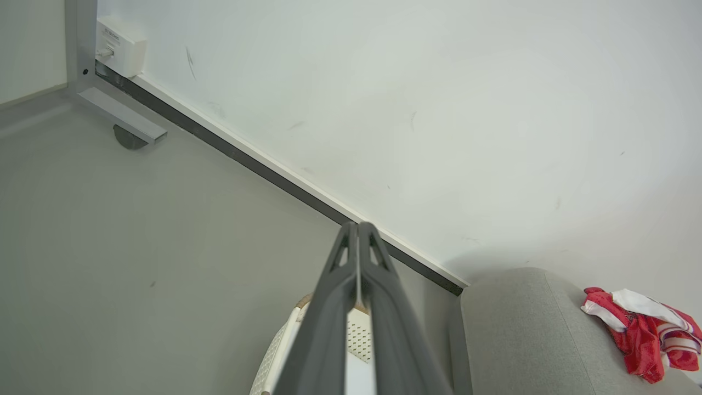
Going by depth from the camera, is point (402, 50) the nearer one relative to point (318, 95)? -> Yes.
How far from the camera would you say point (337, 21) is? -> Approx. 0.497 m.
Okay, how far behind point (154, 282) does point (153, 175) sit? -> Approx. 0.112 m.
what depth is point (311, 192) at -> Approx. 0.744 m.
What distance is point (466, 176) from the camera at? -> Approx. 0.652 m.
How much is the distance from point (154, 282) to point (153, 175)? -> Approx. 0.244 m.
